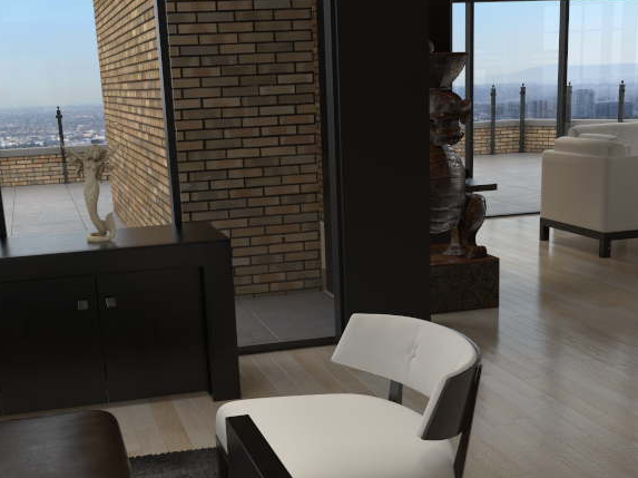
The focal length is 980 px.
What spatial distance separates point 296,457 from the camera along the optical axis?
2.52 meters

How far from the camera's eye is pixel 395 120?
17.1 ft

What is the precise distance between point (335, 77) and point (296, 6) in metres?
0.39

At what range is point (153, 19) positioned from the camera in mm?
4909

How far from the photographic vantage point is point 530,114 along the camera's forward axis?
32.5 feet

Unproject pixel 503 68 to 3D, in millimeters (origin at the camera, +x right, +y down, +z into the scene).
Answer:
(1769, -1608, 9767)

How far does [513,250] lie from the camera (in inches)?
316

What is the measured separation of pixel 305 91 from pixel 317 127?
188mm

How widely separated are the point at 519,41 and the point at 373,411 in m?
7.50

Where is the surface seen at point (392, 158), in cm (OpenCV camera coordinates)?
(38, -41, 524)

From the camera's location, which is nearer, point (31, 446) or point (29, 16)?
point (31, 446)

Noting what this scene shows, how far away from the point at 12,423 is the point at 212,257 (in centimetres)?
166

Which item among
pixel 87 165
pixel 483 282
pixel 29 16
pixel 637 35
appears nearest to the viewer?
pixel 87 165

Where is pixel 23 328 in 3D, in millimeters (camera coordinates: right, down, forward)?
(-1279, 384, 4232)

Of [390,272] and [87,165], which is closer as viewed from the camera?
[87,165]

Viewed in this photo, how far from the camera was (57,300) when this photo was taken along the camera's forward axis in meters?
4.26

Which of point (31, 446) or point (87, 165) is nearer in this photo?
point (31, 446)

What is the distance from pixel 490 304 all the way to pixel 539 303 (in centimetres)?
33

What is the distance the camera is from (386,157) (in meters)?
5.23

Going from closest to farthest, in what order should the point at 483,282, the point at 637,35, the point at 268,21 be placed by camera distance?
the point at 268,21
the point at 483,282
the point at 637,35

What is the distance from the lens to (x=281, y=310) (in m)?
5.29

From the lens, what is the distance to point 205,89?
198 inches

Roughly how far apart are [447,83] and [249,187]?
61.7 inches
